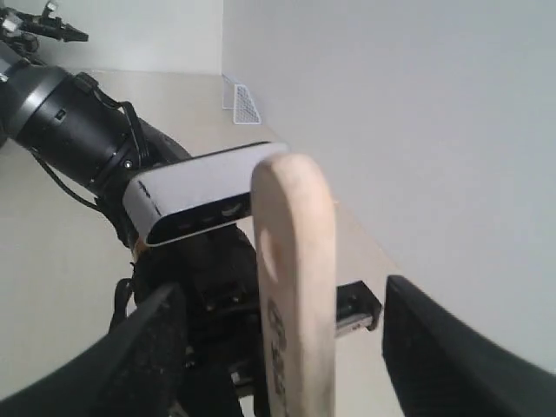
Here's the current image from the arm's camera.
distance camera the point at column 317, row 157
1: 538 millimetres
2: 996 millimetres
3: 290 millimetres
2

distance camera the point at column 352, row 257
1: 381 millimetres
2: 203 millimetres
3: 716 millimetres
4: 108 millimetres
3

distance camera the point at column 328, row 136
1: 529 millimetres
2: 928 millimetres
2

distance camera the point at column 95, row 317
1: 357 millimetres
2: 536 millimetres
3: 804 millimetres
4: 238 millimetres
2

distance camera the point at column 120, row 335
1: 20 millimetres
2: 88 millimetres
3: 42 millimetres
2

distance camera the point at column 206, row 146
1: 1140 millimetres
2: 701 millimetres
1

